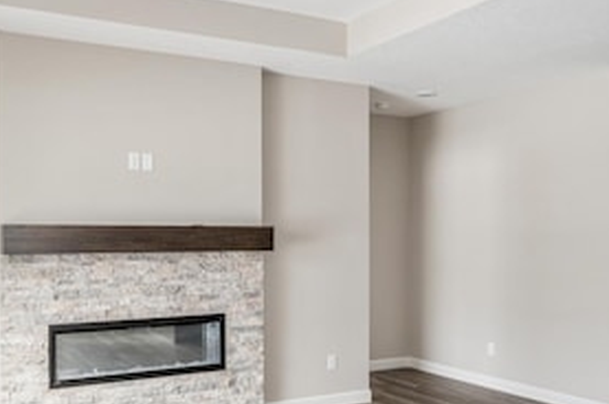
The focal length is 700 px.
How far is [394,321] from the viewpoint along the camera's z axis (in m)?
7.39

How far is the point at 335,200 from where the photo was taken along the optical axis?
583 cm

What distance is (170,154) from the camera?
4968mm

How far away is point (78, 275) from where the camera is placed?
178 inches

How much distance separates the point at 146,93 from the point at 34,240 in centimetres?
129

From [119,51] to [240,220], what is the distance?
4.79 ft

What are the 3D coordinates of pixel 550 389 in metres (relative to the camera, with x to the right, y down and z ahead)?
(2.04, 1.57, 5.82)

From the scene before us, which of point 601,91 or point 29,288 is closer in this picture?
point 29,288

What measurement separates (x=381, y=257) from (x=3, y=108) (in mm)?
4156

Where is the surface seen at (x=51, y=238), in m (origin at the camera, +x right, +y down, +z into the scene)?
(-1.57, 0.23, 4.32)

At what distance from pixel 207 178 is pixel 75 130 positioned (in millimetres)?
983

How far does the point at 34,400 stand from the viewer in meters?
4.34

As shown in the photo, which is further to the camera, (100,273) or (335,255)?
(335,255)

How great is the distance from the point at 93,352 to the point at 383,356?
3555 mm

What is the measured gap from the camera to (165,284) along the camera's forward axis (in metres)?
4.86

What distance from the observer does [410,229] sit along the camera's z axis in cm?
746

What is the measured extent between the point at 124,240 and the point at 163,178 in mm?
581

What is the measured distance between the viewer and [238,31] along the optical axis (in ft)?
15.3

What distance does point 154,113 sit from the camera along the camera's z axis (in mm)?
4911

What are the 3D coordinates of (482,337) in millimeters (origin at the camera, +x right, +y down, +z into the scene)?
(1649, 1262, 6525)
